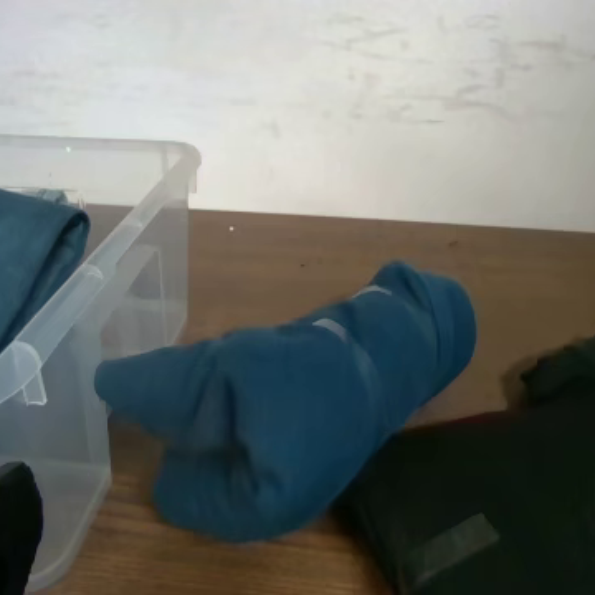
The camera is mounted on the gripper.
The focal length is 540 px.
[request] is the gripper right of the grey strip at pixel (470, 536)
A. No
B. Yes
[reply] A
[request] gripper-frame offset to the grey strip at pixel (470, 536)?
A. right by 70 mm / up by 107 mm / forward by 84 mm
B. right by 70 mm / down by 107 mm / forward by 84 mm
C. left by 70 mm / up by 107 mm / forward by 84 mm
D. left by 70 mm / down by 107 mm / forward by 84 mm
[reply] B
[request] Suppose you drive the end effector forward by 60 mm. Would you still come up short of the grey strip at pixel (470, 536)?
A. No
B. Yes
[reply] B
